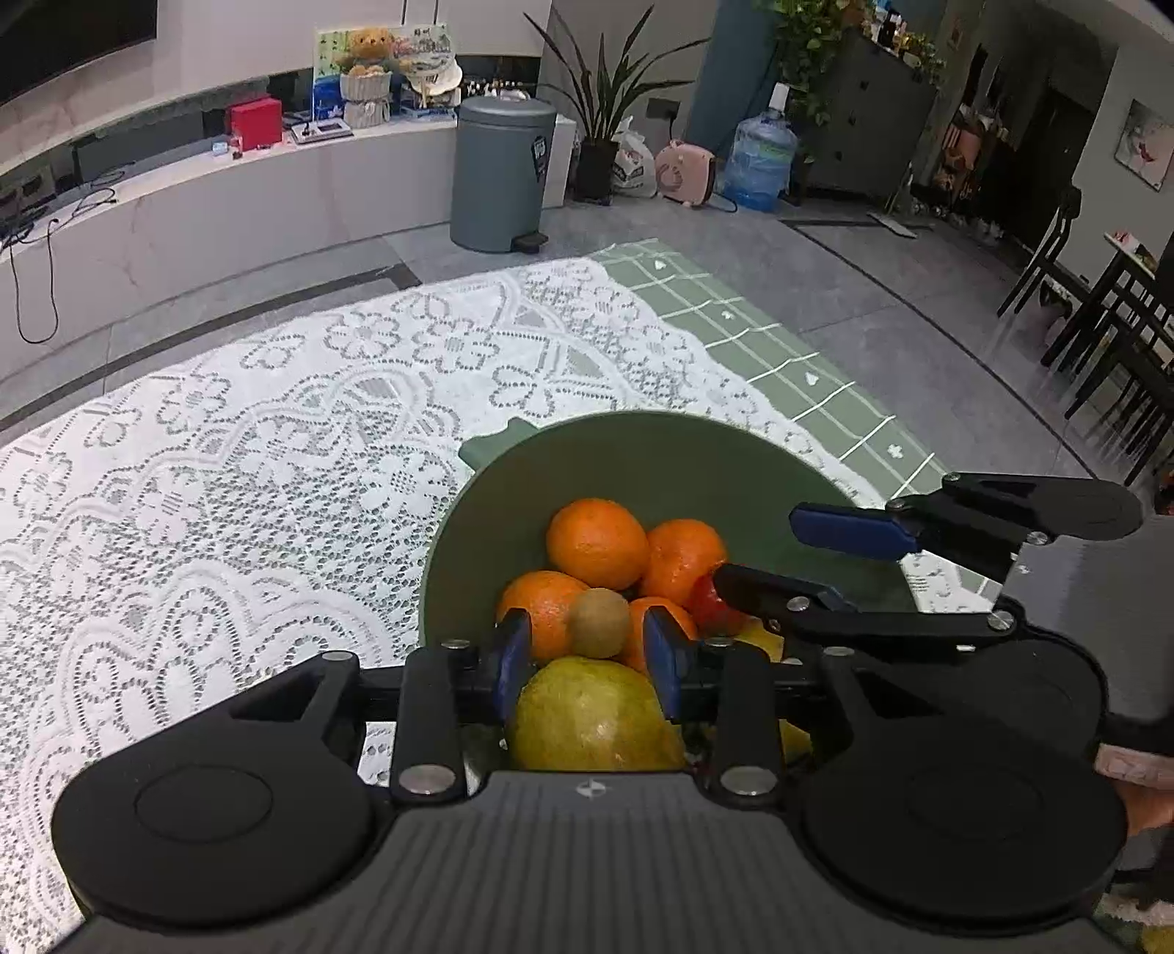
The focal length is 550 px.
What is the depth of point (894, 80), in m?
1.905
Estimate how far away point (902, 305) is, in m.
1.717
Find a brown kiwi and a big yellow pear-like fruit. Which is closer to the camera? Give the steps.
Brown kiwi: pixel (600, 622), depth ≈ 19.4 cm
Big yellow pear-like fruit: pixel (595, 716), depth ≈ 17.3 cm
Comparison: 17.3 < 19.4
Closer to the camera: big yellow pear-like fruit
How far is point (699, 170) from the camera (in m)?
1.754
